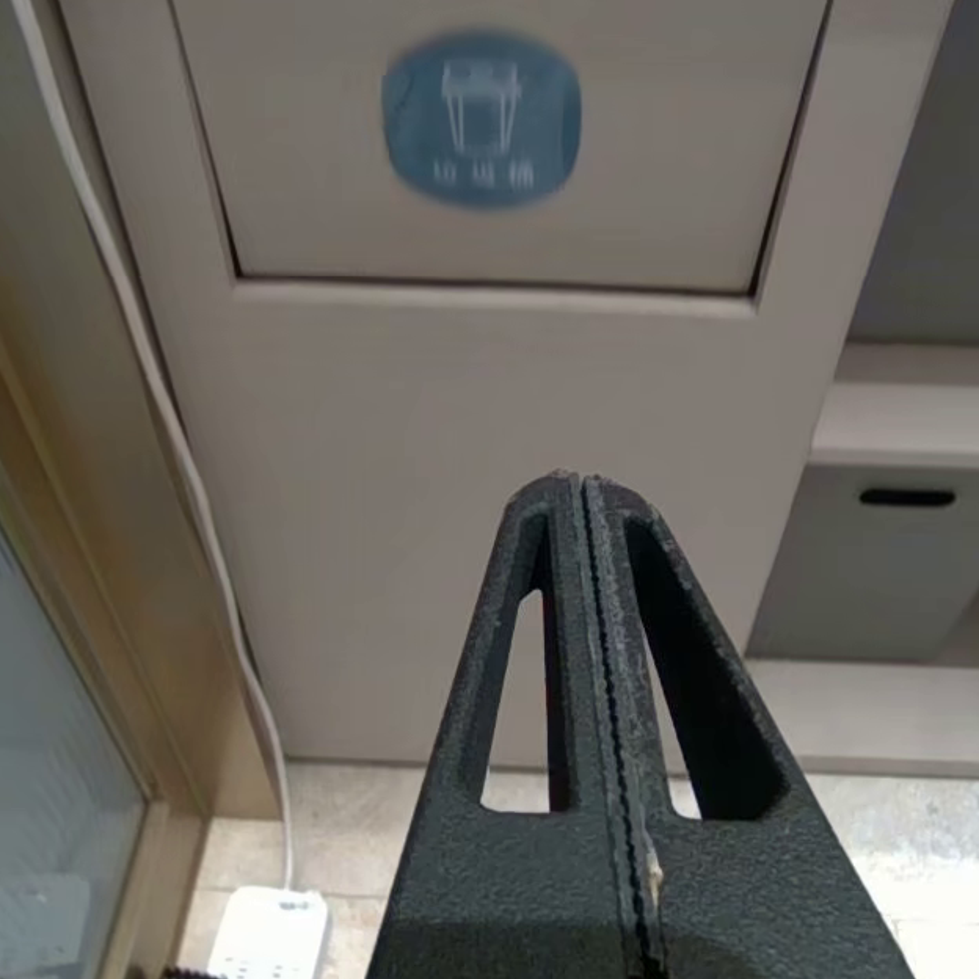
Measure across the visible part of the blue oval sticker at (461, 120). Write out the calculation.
Physical size ≈ 9.6 cm
Edge pixels: (383, 120), (579, 120)
Size in the image = 579 − 383 = 196 px
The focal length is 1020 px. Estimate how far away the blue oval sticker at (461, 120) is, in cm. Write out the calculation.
Depth = focal length × physical size / size in the image = 1020 × 9.6 / 196 = 50.0 cm
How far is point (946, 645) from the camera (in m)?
1.031
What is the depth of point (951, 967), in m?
0.867
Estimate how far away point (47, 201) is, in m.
0.491
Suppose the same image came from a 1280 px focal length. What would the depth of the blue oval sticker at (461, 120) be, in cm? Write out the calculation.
Depth = focal length × physical size / size in the image = 1280 × 9.6 / 196 = 62.7 cm
